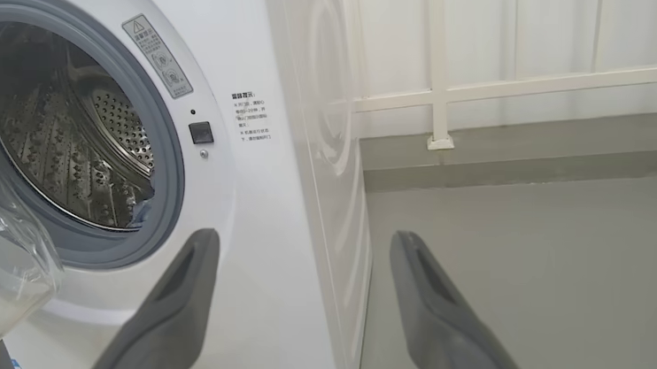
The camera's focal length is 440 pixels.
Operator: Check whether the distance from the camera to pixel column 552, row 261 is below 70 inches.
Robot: yes
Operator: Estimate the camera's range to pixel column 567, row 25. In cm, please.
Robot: roughly 123.7 centimeters
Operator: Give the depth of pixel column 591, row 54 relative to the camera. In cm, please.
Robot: roughly 125.6 centimeters
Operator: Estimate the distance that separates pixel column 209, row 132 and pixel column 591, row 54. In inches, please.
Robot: roughly 47.9 inches
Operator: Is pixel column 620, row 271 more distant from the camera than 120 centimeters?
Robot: no
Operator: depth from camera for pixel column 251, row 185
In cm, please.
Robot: roughly 42.6 centimeters
